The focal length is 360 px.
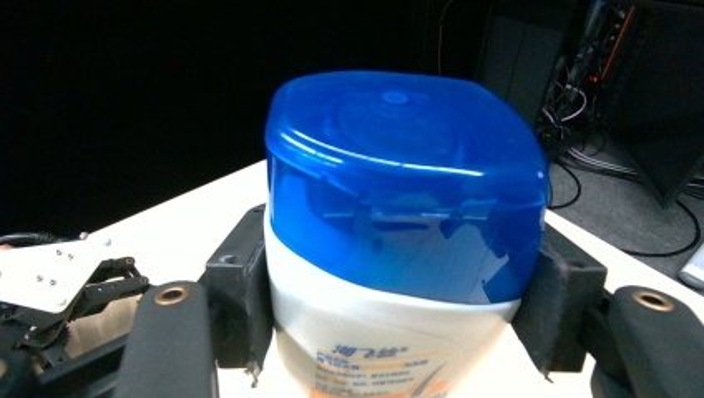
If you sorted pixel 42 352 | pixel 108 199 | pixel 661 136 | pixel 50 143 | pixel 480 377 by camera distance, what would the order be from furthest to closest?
1. pixel 661 136
2. pixel 108 199
3. pixel 50 143
4. pixel 480 377
5. pixel 42 352

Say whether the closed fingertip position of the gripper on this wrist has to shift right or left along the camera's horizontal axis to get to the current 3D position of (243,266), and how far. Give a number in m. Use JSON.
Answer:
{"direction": "left", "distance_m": 0.030}

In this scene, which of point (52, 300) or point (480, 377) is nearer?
point (52, 300)

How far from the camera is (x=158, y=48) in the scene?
2.507 ft

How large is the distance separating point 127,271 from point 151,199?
685 millimetres

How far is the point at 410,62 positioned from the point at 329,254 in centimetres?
135.8

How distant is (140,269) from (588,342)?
0.424 m

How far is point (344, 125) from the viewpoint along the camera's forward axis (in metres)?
0.064

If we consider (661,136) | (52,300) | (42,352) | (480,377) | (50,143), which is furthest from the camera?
(661,136)

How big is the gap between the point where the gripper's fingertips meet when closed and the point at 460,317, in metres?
0.048

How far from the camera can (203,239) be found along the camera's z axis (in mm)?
417

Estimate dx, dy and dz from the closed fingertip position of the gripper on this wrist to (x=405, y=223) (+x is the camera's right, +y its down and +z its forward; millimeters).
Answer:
(0, -3, -54)

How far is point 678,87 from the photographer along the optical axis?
115.4cm

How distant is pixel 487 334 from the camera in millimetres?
75

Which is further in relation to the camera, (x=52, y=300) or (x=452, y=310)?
(x=52, y=300)

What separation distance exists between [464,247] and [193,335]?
4.6 cm

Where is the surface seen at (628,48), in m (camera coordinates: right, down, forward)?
(1.077, -0.584, 1.393)

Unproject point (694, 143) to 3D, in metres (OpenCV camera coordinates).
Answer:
(1.020, -0.165, 1.066)

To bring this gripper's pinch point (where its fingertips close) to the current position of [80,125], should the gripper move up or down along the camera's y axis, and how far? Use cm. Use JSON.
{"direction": "up", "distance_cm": 16.0}

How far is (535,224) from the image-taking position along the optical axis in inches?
2.51

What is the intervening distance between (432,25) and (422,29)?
3.6 centimetres

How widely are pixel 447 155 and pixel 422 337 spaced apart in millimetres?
36

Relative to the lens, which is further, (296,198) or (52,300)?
(52,300)

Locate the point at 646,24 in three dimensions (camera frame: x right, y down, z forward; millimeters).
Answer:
(1090, -646, 1324)

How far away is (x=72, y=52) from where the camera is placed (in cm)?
67.6

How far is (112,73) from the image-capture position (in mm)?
735

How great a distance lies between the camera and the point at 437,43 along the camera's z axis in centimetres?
128.7
